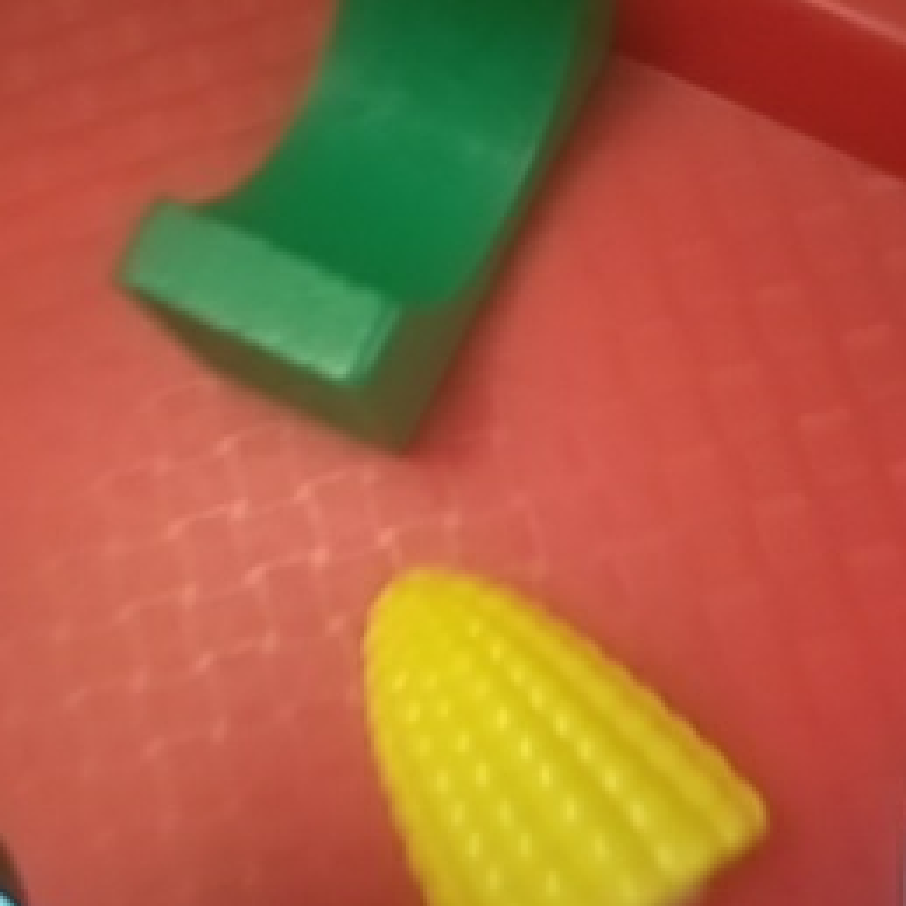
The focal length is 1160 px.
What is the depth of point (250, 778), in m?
0.13
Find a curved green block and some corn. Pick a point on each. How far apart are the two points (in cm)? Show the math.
Curved green block: pixel (393, 127), depth ≈ 13.7 cm
Corn: pixel (540, 781), depth ≈ 10.5 cm
Offset in the image plane ≈ 7.0 cm
Depth offset = 13.7 − 10.5 = 3.2 cm
Total distance = √(offset in the image plane² + depth offset²) = √(7.0² + 3.2²) = 7.7 cm
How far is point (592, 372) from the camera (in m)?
0.14
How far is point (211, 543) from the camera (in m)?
0.14
